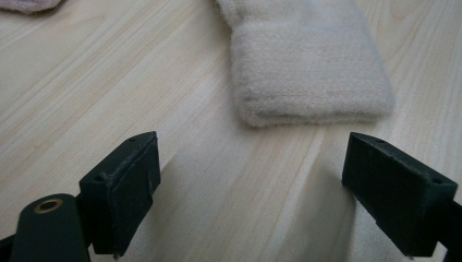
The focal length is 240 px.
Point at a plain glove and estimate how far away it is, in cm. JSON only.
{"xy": [305, 60], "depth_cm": 10.9}
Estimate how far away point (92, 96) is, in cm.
12.5
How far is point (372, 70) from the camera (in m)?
0.112
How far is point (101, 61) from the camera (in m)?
0.136
